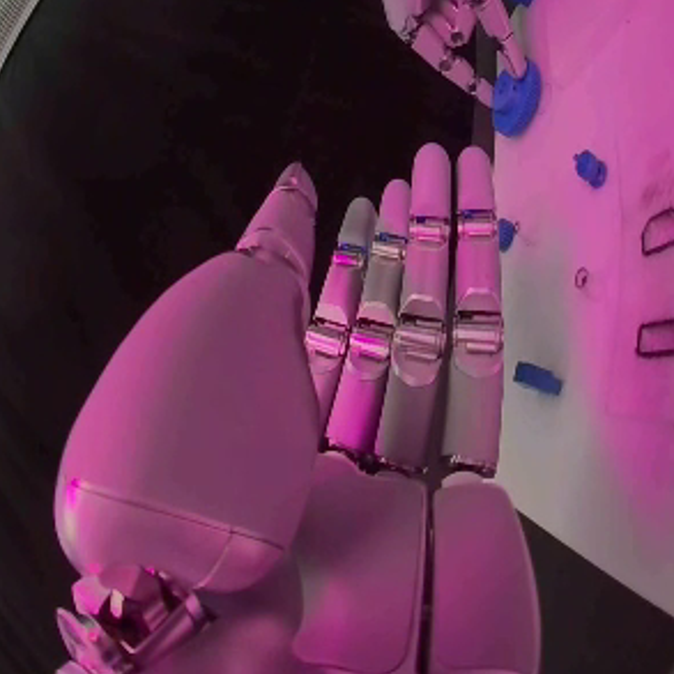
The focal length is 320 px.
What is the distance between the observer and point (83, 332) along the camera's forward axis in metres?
0.52

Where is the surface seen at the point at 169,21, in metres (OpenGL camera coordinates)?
(-0.386, 0.617, -0.520)

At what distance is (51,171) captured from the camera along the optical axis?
486mm

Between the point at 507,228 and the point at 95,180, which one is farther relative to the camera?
the point at 95,180

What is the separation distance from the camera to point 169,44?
1.715ft

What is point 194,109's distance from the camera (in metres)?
0.54

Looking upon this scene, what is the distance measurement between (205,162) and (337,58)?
34.9 cm

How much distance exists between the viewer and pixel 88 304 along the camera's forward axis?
0.52 metres

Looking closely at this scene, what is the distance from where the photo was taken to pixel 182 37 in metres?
0.53

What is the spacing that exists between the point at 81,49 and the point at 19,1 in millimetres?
450

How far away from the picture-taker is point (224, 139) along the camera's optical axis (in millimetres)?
551

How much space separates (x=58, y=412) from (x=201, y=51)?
753 millimetres

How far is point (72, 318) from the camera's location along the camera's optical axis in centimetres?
51.0

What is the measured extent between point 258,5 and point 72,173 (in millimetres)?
563

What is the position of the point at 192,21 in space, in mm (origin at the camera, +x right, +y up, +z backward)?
(-322, 604, -529)

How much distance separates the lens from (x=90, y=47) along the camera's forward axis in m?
0.49

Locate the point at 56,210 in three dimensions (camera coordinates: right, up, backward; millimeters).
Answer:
(-635, 213, -493)

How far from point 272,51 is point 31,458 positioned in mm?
972

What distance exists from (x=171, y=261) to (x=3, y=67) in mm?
915

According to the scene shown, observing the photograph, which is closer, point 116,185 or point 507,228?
point 507,228

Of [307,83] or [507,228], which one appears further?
[307,83]
